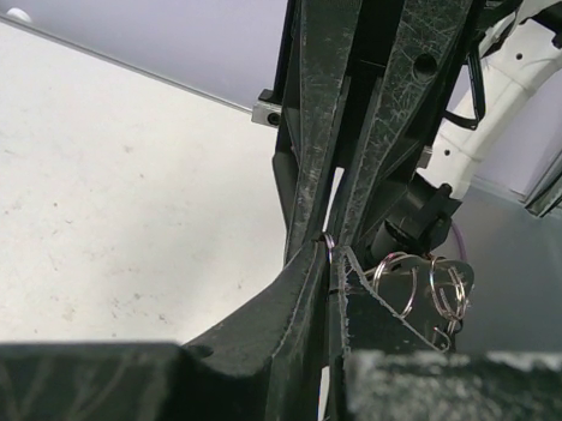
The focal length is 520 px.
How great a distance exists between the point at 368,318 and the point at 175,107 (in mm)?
751

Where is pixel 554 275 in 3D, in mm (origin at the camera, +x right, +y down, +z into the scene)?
(410, 98, 736)

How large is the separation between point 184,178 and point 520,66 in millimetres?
423

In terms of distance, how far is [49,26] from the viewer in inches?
35.96

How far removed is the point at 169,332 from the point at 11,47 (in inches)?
21.19

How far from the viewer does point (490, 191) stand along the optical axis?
86.3 centimetres

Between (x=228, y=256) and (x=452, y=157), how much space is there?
0.27 meters

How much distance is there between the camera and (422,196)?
21.31 inches

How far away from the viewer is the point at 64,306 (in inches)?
20.13

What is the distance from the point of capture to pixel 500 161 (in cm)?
85.6

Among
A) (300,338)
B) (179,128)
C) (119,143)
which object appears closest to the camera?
(300,338)

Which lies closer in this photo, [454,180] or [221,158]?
[454,180]

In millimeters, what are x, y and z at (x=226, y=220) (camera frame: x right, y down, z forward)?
(-64, 11, 648)

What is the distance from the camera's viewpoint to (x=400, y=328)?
85 mm

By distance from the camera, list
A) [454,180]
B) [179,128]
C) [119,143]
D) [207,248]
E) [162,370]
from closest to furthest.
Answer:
[162,370] < [454,180] < [207,248] < [119,143] < [179,128]

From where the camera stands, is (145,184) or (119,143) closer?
(145,184)

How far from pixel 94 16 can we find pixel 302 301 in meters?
0.90

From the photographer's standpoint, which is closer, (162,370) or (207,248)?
(162,370)

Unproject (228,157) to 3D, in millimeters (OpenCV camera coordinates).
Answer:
(-70, -74, 741)

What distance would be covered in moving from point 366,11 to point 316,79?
0.03 meters

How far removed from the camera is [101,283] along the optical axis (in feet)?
1.77

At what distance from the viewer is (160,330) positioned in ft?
1.69

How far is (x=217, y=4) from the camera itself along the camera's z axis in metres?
0.81
